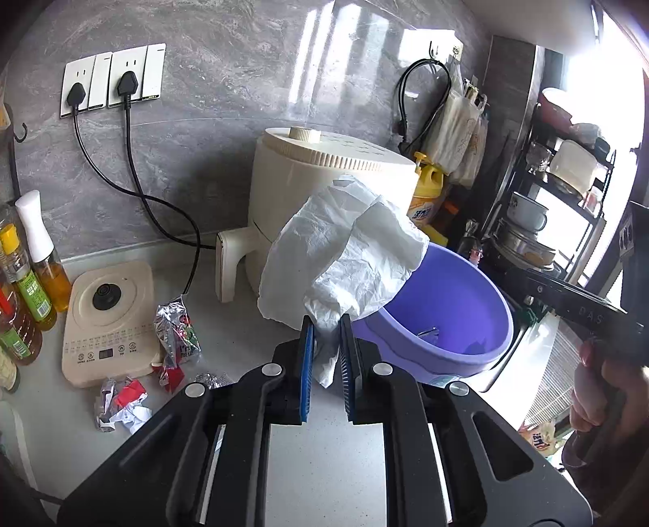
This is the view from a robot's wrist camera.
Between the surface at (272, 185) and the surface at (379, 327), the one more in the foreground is the surface at (379, 327).
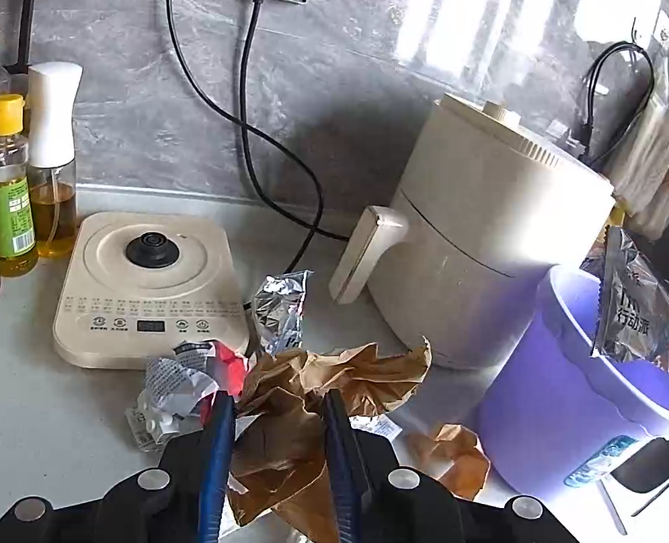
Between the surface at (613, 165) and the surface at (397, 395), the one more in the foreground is the surface at (397, 395).
